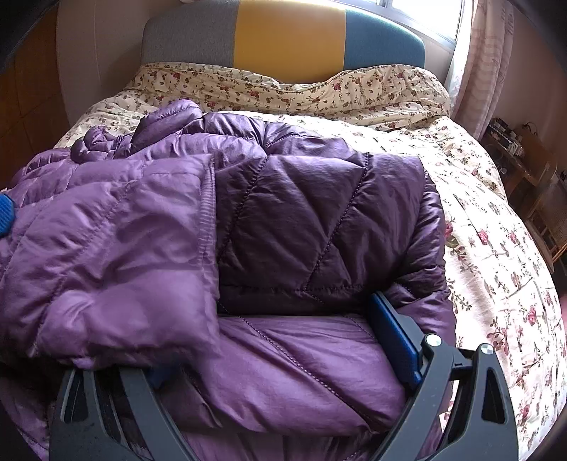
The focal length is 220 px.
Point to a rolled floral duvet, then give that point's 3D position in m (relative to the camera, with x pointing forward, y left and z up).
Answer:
(318, 88), at (0.537, -0.108, 0.446)

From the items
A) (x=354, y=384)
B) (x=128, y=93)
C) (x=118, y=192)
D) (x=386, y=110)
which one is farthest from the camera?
(x=386, y=110)

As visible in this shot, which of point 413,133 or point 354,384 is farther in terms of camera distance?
point 413,133

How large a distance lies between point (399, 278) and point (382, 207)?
1.35 inches

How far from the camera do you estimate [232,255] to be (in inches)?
3.55

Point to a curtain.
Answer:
(485, 60)

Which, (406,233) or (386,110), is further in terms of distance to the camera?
(386,110)

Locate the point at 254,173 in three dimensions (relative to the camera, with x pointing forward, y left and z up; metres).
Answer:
(0.093, 0.013, 0.028)

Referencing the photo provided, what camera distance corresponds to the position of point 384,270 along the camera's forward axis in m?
0.09

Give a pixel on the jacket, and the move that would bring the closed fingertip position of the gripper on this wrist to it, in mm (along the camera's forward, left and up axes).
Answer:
(301, 220), offset (-40, -6, 44)

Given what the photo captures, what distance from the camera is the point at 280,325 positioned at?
8.4cm

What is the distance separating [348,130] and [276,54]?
412mm

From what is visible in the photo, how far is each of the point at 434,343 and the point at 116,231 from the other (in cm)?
13.8

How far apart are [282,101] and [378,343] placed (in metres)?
0.67

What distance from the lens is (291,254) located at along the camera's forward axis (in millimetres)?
89

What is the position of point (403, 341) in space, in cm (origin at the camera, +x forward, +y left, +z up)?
(6.8, -4.7, -4.0)

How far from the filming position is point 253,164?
9.5 centimetres

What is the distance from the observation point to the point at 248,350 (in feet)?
0.24

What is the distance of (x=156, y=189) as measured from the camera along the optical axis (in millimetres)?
89

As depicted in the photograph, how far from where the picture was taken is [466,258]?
0.14m
